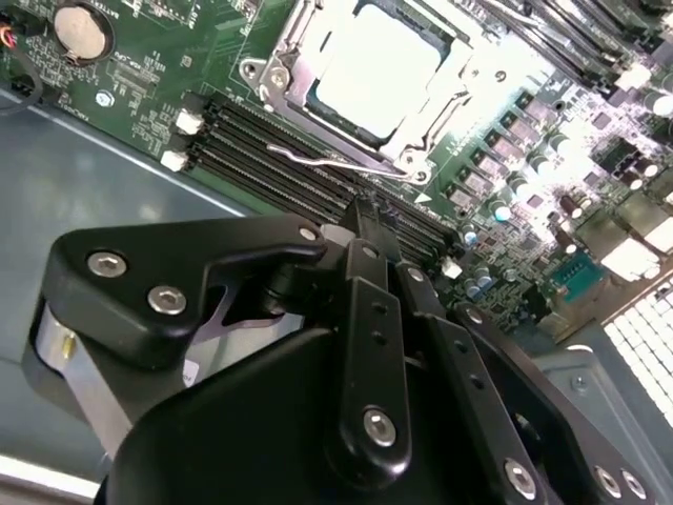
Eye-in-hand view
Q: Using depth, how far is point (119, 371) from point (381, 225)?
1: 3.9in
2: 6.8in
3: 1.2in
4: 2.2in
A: 1: 3.9in
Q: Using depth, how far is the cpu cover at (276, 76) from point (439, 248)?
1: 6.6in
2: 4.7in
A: 2: 4.7in
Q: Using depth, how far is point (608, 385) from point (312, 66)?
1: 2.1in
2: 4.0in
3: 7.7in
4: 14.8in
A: 3: 7.7in
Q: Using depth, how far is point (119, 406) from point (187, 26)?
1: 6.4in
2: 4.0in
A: 1: 6.4in
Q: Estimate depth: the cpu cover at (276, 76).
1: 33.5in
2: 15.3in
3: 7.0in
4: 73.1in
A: 3: 7.0in
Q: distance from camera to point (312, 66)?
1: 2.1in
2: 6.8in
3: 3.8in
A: 2: 6.8in
